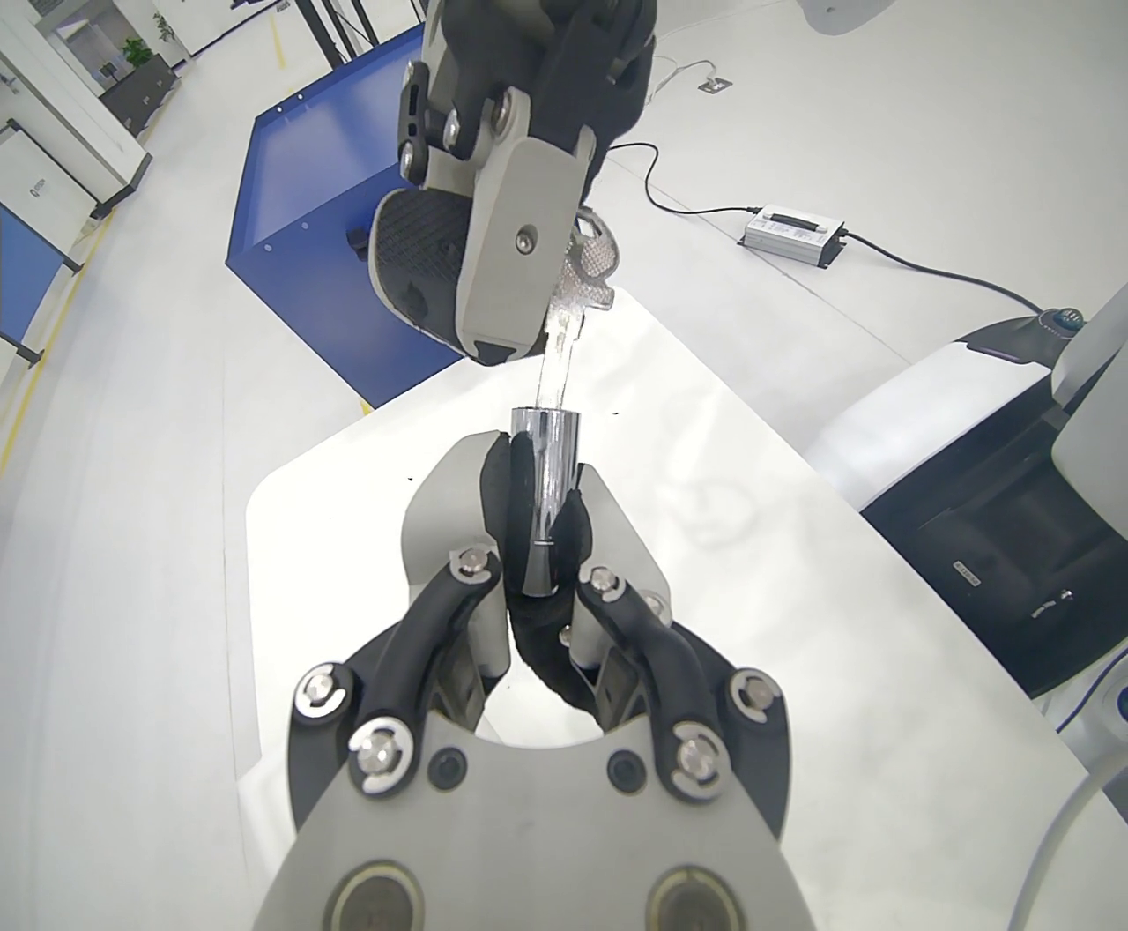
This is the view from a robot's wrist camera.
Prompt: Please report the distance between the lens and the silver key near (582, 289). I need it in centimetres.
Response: 11.7 centimetres

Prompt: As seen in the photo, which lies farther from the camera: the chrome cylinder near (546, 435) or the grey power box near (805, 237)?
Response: the grey power box

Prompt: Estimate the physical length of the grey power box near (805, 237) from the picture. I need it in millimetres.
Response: 285 millimetres

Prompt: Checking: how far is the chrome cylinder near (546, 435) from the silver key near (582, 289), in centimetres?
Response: 4.3 centimetres

